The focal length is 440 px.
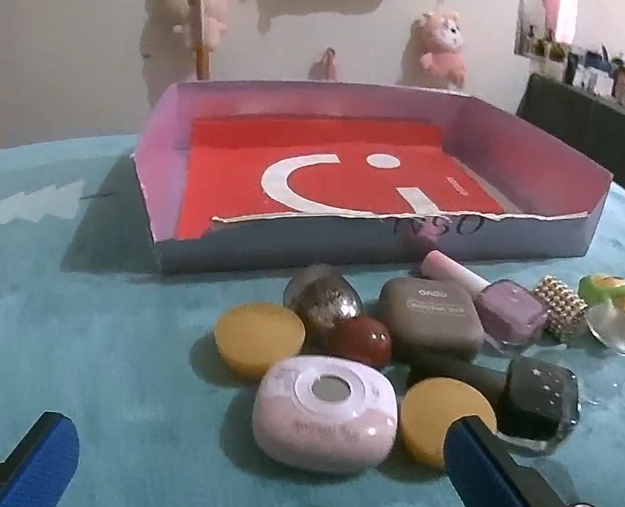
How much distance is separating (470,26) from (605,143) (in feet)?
1.898

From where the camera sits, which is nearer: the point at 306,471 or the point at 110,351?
the point at 306,471

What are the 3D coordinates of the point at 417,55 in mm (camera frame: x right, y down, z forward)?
(352, -647, 1326)

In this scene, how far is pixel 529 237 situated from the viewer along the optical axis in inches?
10.63

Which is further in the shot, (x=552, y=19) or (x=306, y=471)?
(x=552, y=19)

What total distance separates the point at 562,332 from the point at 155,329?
0.210 m

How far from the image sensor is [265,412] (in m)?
0.141

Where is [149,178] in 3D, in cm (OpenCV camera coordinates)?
(-8.9, -4.3, 23.2)

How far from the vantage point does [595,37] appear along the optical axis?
138.9 centimetres

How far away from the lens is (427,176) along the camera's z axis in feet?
1.297

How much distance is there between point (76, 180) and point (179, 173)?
0.094 m

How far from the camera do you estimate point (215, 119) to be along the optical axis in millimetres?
402

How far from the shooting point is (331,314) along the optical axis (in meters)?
0.189

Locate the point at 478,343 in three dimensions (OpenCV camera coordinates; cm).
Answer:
(7.7, 4.0, 19.2)

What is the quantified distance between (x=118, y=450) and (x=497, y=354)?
0.580 feet

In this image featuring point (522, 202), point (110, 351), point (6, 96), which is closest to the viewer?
point (110, 351)

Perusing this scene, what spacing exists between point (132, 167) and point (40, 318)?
209 mm

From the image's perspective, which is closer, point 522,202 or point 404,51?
point 522,202

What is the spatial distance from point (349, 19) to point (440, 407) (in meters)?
1.317

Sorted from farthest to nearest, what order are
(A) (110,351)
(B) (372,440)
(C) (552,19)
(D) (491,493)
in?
(C) (552,19)
(A) (110,351)
(B) (372,440)
(D) (491,493)

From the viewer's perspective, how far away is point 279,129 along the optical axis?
0.414 m

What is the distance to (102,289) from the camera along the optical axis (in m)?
0.219

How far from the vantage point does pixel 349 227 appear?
23.1 centimetres
